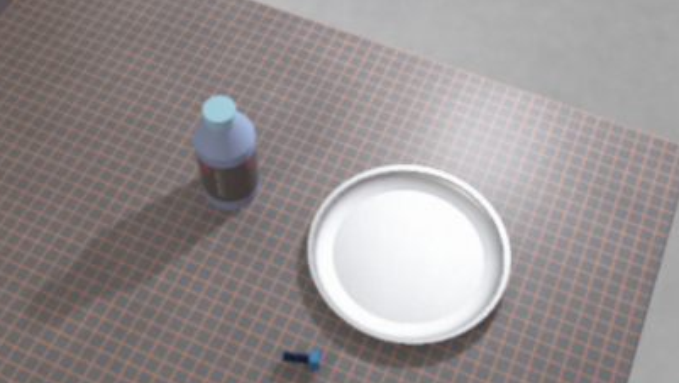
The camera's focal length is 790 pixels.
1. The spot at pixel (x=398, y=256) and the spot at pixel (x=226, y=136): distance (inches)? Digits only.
8.2
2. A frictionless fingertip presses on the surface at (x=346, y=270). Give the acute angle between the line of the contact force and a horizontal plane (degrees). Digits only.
90
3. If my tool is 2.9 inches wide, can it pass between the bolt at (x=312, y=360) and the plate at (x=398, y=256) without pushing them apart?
No.
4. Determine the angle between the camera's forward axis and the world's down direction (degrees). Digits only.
33
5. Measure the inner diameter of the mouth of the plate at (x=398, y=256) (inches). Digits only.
7.6
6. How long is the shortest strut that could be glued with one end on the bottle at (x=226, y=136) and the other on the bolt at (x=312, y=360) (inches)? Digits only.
6.6
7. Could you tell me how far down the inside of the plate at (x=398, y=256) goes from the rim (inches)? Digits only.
0.5
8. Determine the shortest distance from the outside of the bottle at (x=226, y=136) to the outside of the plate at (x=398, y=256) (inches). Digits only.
2.7
